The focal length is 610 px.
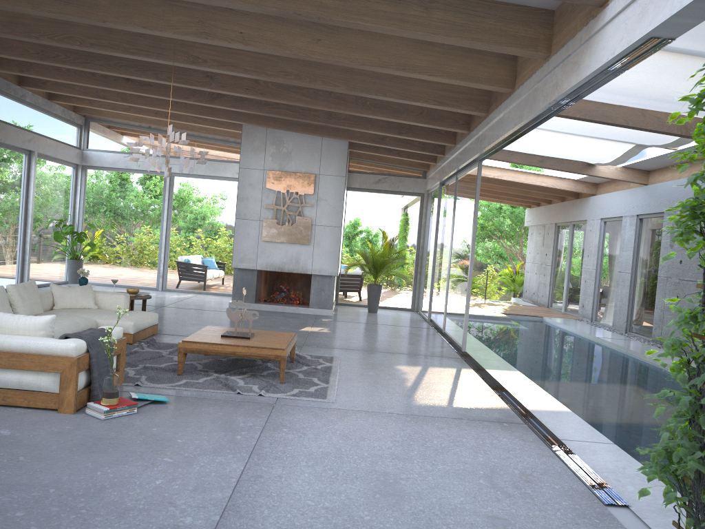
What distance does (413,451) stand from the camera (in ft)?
14.0

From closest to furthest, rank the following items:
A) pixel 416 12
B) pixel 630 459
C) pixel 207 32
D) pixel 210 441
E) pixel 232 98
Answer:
pixel 210 441 → pixel 630 459 → pixel 416 12 → pixel 207 32 → pixel 232 98

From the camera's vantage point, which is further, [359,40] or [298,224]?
[298,224]

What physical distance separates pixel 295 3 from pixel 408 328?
22.3 ft

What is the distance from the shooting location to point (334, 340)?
28.9ft

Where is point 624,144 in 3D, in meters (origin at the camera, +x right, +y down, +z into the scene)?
(4.66, -2.04, 10.44)

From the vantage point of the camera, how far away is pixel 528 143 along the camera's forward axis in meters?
11.0

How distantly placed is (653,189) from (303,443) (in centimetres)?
1034

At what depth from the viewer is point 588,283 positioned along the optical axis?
14862mm

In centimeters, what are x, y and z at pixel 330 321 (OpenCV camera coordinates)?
(-40, 102, 1092)

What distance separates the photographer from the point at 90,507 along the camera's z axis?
303cm

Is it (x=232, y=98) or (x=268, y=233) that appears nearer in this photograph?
(x=232, y=98)

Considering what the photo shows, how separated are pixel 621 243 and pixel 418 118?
272 inches

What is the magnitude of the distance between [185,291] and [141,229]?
1720 millimetres

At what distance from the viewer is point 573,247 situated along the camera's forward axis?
16.3m

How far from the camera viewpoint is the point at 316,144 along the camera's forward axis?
11632mm

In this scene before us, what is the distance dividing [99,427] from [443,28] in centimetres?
411

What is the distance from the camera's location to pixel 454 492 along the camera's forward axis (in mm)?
3606

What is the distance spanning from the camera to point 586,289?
1495cm

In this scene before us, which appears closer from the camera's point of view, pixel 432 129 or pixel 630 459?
pixel 630 459

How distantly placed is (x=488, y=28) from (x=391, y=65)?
1393mm

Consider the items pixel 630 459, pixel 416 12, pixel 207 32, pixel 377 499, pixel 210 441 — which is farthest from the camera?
pixel 207 32

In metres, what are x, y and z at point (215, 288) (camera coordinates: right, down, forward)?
(-3.11, 0.54, 13.87)
